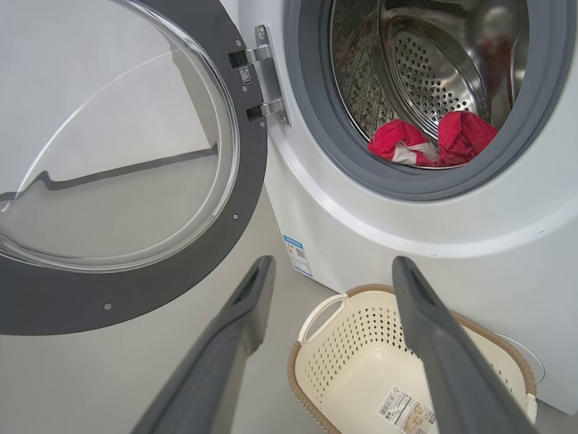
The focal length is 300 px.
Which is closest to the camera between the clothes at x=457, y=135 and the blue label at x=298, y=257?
clothes
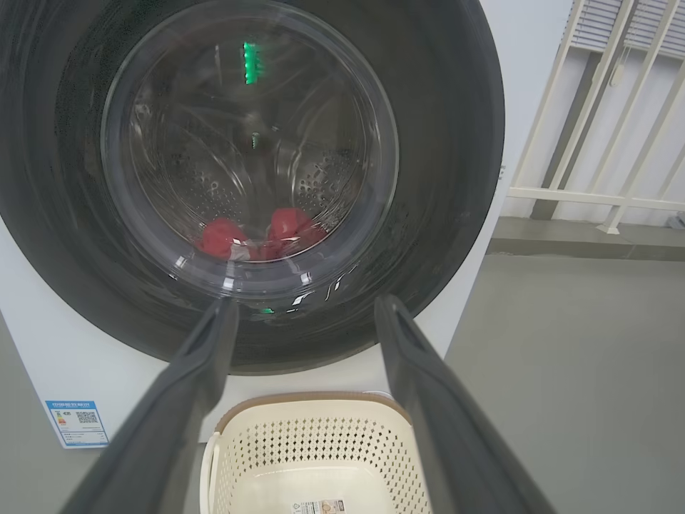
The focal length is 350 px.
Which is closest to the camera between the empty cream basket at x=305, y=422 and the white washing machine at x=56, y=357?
white washing machine
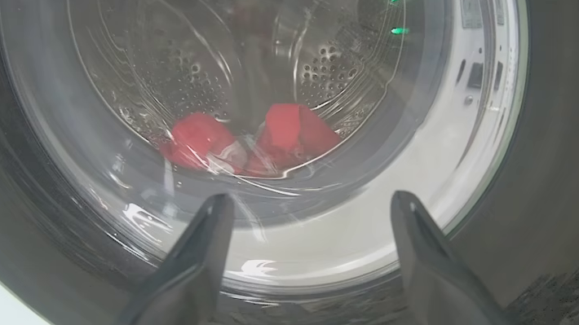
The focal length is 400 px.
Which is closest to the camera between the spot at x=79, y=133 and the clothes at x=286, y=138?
spot at x=79, y=133
